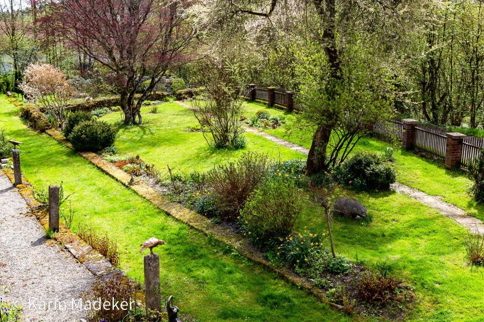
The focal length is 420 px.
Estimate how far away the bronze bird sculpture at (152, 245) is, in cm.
593.4
